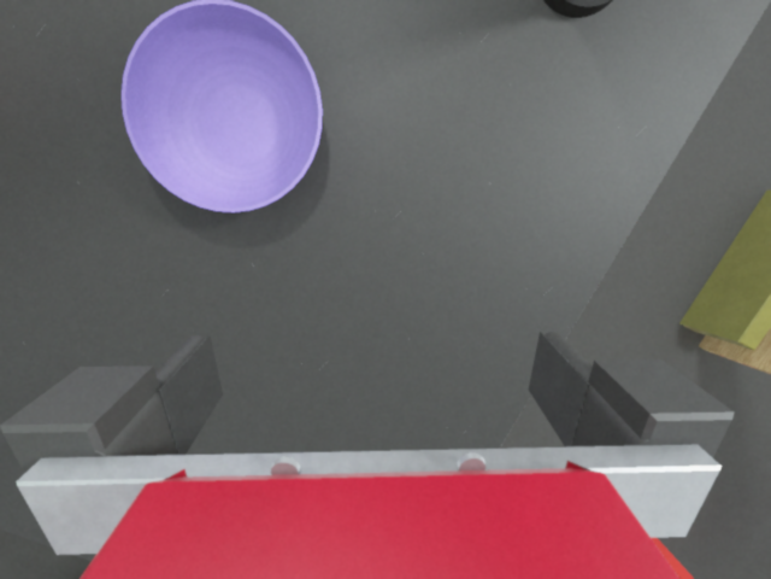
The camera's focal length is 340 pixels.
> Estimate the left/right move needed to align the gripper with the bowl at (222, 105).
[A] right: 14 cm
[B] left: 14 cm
[B] left: 14 cm
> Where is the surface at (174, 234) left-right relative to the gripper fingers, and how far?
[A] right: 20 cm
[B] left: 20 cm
[B] left: 20 cm
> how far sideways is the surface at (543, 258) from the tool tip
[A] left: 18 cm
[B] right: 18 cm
[B] right: 18 cm
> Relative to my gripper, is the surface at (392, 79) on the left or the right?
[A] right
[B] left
[A] right
